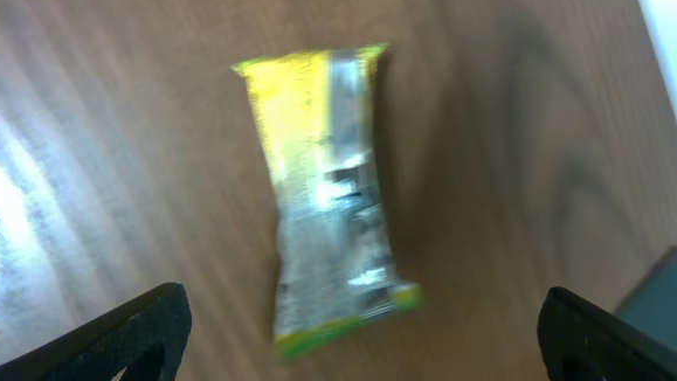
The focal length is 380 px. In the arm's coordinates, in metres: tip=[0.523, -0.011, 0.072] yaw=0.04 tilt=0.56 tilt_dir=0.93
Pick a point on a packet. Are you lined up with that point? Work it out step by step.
Packet: at (342, 289)
Where the gripper would land: (311, 257)
Offset right in the picture ≈ 0.012 m
Offset up in the picture ≈ -0.012 m
Picture right, in the arm's axes = (cos(yaw), sin(yaw)) = (cos(0.04), sin(0.04)) = (0.999, 0.040)
Picture up, in the arm's axes = (-sin(yaw), cos(yaw)) = (-0.040, 0.999)
Move = offset right × picture right + offset up × picture up = 0.012 × (0.999, 0.040) + (-0.012) × (-0.040, 0.999) = (0.012, -0.012) m
Goal = tip + move = (0.523, -0.011) + (0.012, -0.012) = (0.535, -0.023) m
Length of the move = √(0.012² + (-0.012)²) = 0.017 m
Lined up (within 0.02 m)? 0.017 < 0.02, so yes
